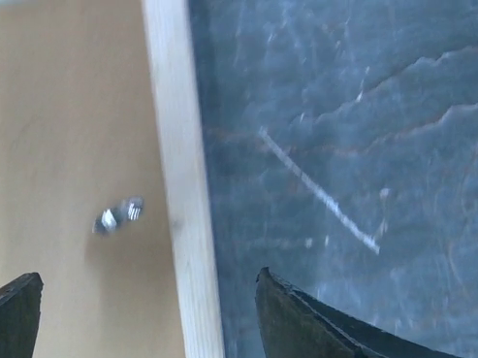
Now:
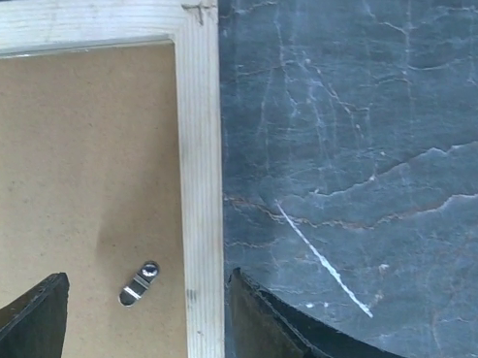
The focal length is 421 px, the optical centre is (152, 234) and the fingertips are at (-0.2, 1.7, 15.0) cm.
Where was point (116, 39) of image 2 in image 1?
out of view
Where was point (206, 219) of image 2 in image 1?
[187, 158]
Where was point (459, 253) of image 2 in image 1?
[467, 171]
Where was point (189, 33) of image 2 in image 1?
out of view
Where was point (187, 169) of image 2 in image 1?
[163, 108]
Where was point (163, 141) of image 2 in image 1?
[137, 71]
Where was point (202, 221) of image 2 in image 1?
[183, 160]
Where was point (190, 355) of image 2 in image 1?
[180, 289]
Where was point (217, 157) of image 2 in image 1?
[193, 94]
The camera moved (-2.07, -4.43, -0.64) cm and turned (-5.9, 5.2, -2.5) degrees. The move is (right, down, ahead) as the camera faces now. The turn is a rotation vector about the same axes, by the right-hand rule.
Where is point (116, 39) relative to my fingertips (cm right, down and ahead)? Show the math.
In image 1: out of view, so can't triangulate
Depth by eye ≈ 14.6 cm
Right of the camera = (x - centre x) · depth / focal length = (116 - 152) · 14.6 / 421 = -1.2 cm
Down from the camera = (y - centre y) · depth / focal length = (39 - 234) · 14.6 / 421 = -6.8 cm
From the fingertips = (right, down, depth) - fingertips = (-1.2, -6.8, 14.6) - (-0.2, 1.7, 15.0) = (-1.0, -8.5, -0.4) cm
Between the fingers? no
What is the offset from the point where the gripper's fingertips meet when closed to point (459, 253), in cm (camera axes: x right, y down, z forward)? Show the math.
In image 1: (467, 171)
Lens distortion: small
With the camera's turn undone = (467, 171) rotated by (5.9, -5.2, 2.5) degrees = (419, 144)
Disparity in y = 144 - 253 = -109 px
Pixels from centre = 144 - 234 = -90 px
Depth = (focal length · move down - pixels from centre · move ahead) / disparity = (421 · (-4.43) - (-90) · (-0.64)) / (-109) = (-1865.03 - 57.6) / (-109) = -1922.63 / (-109) = 17.6 cm
Right of the camera ≈ 13.0 cm
Down from the camera ≈ 0.8 cm
From the fingertips = (right, down, depth) - fingertips = (13.0, 0.8, 17.6) - (-0.2, 1.7, 15.0) = (13.2, -0.9, 2.6) cm
Between the fingers? no
